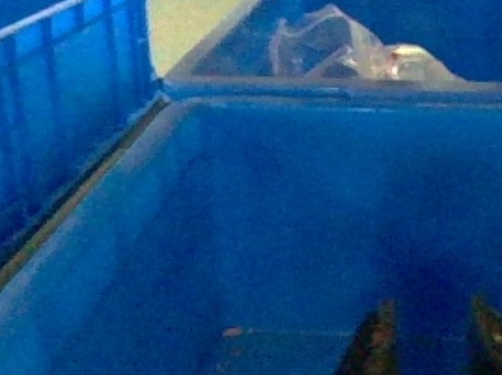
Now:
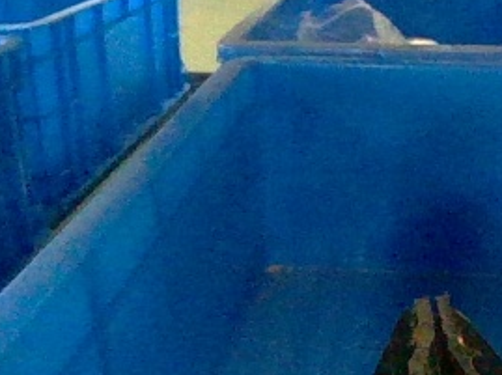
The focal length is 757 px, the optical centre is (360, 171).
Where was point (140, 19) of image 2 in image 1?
[100, 28]
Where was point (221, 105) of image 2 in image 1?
[159, 161]
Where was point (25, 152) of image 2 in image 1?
out of view
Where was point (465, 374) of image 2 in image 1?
on the gripper
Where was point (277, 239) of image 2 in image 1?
[235, 299]
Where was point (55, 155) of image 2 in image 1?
out of view
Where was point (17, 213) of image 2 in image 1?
out of view
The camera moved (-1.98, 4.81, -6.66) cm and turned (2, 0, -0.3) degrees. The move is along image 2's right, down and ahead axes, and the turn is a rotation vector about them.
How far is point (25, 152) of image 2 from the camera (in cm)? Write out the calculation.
Same point in image 1: out of view, so can't triangulate
Estimated depth: about 58.5 cm
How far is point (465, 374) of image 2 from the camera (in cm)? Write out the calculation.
Same point in image 1: it moves with the camera, so can't triangulate
Estimated depth: about 8.4 cm
